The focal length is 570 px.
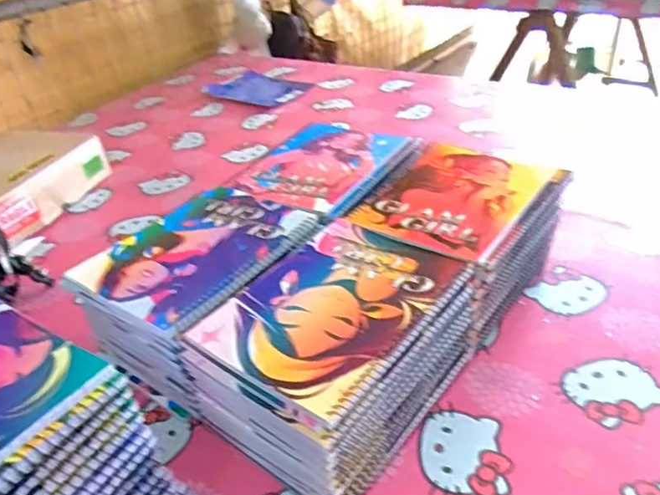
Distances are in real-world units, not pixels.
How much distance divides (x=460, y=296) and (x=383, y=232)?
0.106 meters

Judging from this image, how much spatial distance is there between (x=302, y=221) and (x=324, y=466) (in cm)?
25.7

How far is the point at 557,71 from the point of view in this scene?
214.5 centimetres

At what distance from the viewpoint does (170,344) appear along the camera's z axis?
0.460 m

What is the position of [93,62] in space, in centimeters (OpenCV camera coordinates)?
(-56.9, -44.5, 137.4)

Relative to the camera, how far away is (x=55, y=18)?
123.6cm

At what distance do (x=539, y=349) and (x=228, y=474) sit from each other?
0.315 metres

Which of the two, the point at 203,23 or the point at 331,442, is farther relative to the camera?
the point at 203,23

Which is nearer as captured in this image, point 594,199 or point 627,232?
point 627,232

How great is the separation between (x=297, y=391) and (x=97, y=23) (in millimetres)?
1243

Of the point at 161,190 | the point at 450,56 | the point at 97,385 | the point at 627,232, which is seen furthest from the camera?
the point at 450,56

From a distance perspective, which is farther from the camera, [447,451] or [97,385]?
[447,451]

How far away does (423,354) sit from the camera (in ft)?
1.461

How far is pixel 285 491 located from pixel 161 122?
91.8 centimetres

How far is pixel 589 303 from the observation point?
0.599m

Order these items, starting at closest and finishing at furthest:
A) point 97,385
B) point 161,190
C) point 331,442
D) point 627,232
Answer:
point 97,385 → point 331,442 → point 627,232 → point 161,190

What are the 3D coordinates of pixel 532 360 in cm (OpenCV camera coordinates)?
(19.5, 10.9, 54.0)

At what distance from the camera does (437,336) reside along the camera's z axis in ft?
1.496

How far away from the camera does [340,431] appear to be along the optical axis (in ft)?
1.231

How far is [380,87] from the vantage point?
1.217m

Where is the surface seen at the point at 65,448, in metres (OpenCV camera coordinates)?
(-0.152, 0.116, 0.327)

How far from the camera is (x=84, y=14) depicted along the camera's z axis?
128.3 centimetres

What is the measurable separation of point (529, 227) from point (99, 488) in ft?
1.399
